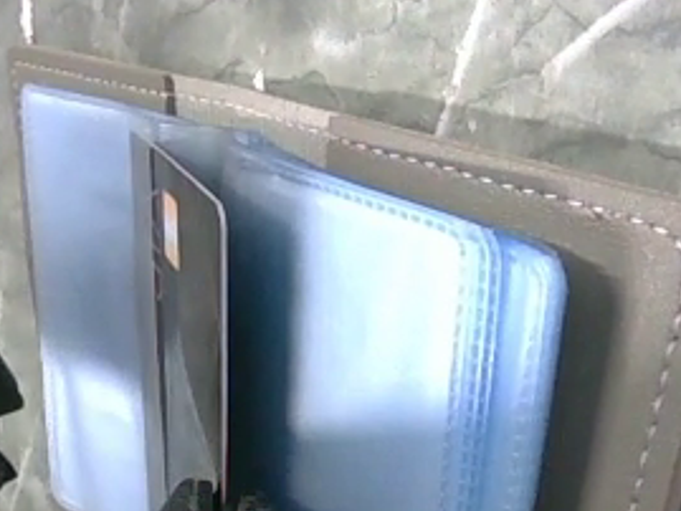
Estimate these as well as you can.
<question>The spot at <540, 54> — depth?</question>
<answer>About 115 mm.</answer>
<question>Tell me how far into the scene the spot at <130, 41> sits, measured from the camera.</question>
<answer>Looks like 182 mm.</answer>
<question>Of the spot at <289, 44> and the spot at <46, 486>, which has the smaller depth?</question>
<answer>The spot at <289, 44> is nearer.</answer>
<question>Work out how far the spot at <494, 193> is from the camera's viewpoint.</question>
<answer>About 113 mm.</answer>
